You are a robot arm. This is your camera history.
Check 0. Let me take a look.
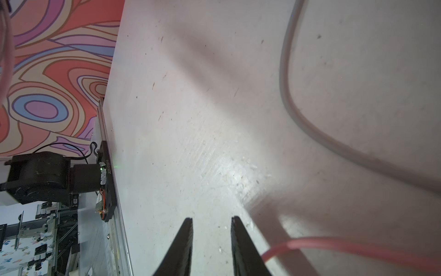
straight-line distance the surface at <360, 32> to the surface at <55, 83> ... 0.70m.
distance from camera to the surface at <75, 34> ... 0.44m.
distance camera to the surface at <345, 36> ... 0.08m.
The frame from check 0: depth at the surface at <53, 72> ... 0.47m.
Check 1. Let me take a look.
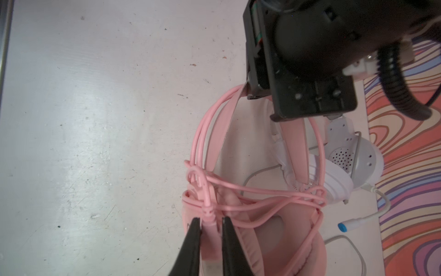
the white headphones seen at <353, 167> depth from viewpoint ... 0.25m.
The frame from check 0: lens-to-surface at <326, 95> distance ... 0.08m.
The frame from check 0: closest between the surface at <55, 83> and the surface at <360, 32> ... The surface at <360, 32>.
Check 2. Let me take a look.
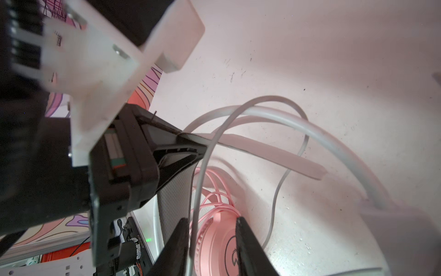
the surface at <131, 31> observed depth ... 0.06m.
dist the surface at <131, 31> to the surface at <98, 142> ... 0.06m.
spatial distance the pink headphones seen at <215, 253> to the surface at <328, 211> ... 0.16m.
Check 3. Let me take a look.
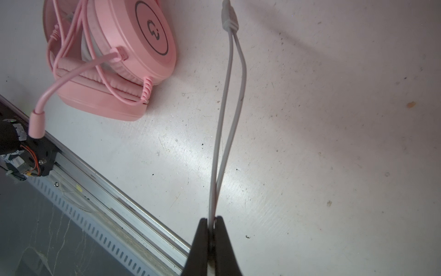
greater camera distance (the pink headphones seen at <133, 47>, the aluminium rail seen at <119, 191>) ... The aluminium rail.
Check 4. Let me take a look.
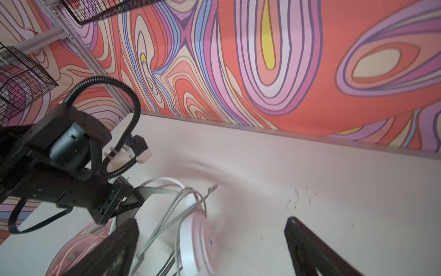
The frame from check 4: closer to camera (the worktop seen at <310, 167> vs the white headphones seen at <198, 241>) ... The white headphones.
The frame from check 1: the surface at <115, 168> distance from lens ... 0.22m.
